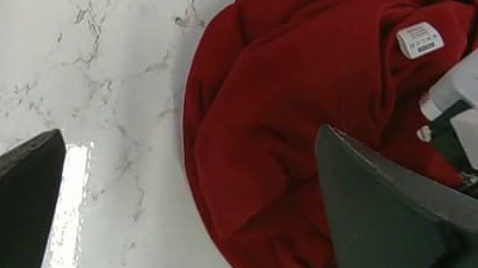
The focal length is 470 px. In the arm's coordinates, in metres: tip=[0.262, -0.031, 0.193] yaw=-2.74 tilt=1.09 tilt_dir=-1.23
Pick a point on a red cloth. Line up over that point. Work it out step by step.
Red cloth: pixel (300, 56)
Where the gripper would land: (162, 163)
Offset right in the image ~ 0.077 m
Offset up in the image ~ 0.059 m
Image right, in the arm's axes = (cos(yaw), sin(yaw)) = (cos(-2.74), sin(-2.74)) = (-0.920, -0.391)
Image up, in the arm's axes = (-sin(yaw), cos(yaw)) = (0.391, -0.920)
Move = offset right * image right + offset up * image up = 0.077 * (-0.920, -0.391) + 0.059 * (0.391, -0.920) = (-0.048, -0.084) m
New position = tip + move = (0.262, -0.031) + (-0.048, -0.084) = (0.214, -0.115) m
Length of the move = sqrt((-0.048)**2 + (-0.084)**2) = 0.097 m
Lined up before moving (within 0.02 m)? 0.097 >= 0.02, so no
